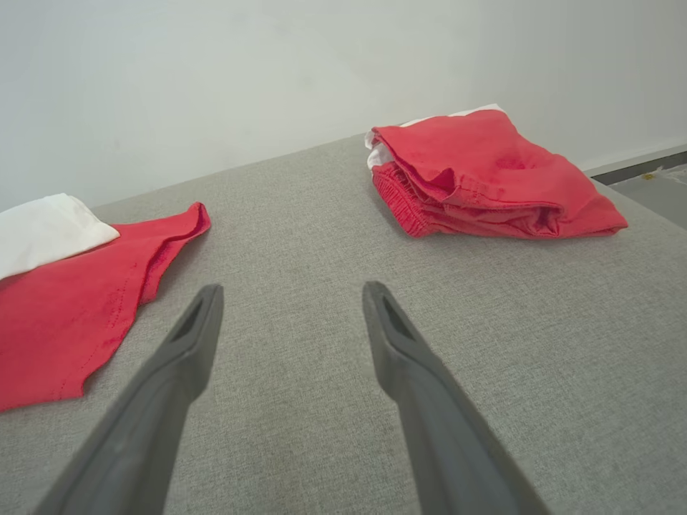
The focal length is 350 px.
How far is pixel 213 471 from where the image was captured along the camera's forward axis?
0.542 feet

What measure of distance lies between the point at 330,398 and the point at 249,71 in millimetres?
551

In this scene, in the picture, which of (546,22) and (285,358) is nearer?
(285,358)

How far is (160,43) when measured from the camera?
514 millimetres

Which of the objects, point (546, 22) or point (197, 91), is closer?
point (197, 91)

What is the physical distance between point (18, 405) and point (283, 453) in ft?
0.58

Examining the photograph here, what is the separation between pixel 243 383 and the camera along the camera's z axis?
0.20m

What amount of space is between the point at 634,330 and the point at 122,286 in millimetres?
332

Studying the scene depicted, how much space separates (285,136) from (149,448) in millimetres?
633

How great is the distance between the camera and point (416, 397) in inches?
2.95

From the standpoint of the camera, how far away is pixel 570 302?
0.753 ft

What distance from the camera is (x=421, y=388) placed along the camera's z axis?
0.250 ft

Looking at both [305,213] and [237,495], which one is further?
[305,213]

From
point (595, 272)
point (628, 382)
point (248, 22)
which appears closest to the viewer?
point (628, 382)

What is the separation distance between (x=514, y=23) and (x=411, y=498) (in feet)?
2.45

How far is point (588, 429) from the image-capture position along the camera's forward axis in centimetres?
17.3

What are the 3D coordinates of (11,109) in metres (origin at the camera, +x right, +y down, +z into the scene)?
(-0.510, -0.231, 0.494)

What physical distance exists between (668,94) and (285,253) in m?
0.95

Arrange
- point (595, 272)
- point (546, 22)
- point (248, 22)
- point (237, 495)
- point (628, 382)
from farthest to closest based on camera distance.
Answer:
point (546, 22) → point (248, 22) → point (595, 272) → point (628, 382) → point (237, 495)

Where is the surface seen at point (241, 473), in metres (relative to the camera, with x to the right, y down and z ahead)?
(-0.051, 0.109, 0.164)

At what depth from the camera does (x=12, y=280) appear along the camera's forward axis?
24.8cm

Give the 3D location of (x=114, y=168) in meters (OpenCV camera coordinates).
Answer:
(-0.394, -0.156, 0.580)

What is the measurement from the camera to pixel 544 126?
29.86 inches
